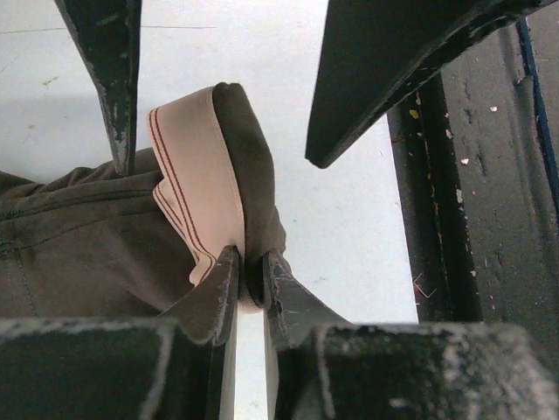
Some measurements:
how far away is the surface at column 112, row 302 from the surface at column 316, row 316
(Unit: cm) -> 12.6 cm
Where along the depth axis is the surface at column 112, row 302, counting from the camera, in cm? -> 17.1 cm
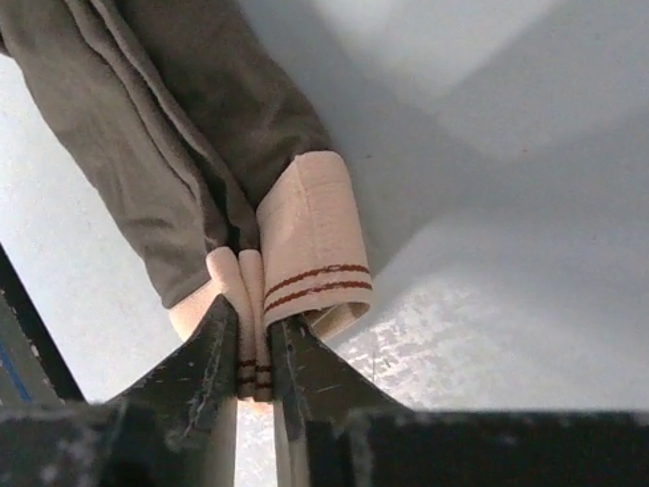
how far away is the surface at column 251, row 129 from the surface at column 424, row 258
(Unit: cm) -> 5.3 cm
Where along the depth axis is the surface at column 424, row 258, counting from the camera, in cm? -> 14.1 cm
